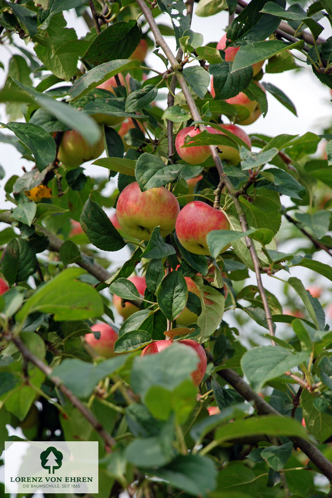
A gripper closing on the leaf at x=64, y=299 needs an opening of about 2 inches.
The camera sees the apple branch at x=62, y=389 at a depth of 25 inches.
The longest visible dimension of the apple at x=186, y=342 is 3 inches.
